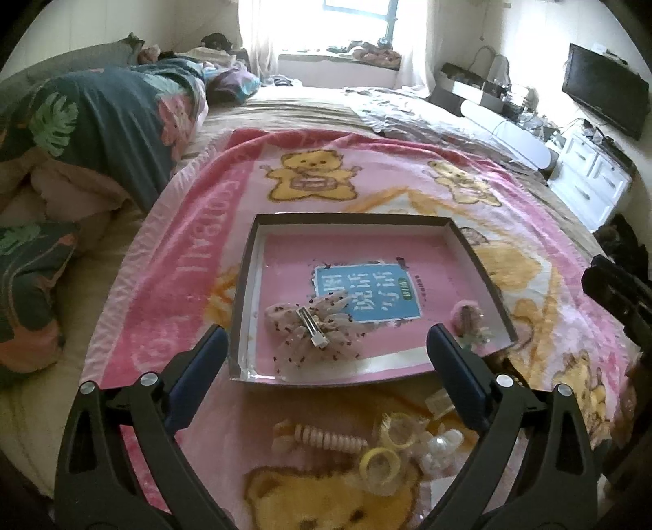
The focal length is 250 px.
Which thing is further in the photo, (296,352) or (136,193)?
(136,193)

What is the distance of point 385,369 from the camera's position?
0.748ft

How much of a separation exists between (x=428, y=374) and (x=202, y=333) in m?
0.24

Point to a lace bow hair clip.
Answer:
[314, 330]

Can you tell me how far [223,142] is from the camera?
0.52 m

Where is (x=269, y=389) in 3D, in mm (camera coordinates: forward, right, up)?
(207, -52, -121)

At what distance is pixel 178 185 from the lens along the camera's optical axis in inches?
14.97

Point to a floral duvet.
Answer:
[102,122]

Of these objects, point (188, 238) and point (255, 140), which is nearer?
point (188, 238)

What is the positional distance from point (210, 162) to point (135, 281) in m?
0.31

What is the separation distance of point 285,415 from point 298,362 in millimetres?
53

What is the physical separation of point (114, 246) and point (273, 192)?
0.32m

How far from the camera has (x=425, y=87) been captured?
202.8 centimetres

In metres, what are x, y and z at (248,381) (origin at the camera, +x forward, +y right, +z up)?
(0.178, -0.062, -0.098)

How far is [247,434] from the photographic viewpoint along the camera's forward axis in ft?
0.57

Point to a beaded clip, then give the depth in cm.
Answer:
(326, 438), 16.8 cm

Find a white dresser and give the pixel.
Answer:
(591, 179)

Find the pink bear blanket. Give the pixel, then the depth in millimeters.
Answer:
(196, 253), 320 millimeters

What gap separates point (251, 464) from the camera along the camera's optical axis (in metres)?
0.15

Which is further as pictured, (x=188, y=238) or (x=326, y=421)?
(x=188, y=238)

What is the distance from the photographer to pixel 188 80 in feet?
1.25

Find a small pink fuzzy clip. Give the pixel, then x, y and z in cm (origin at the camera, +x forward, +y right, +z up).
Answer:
(469, 318), at (24.5, 16.2, -6.6)

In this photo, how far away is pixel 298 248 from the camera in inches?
13.31
